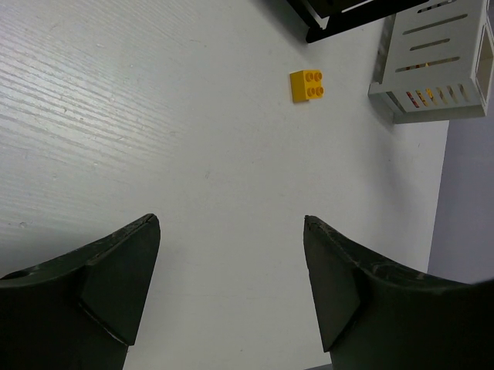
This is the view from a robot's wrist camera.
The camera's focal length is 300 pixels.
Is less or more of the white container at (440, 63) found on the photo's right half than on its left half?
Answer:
more
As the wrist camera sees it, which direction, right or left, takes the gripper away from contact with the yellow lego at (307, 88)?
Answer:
left
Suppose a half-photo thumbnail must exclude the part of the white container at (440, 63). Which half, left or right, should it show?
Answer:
left
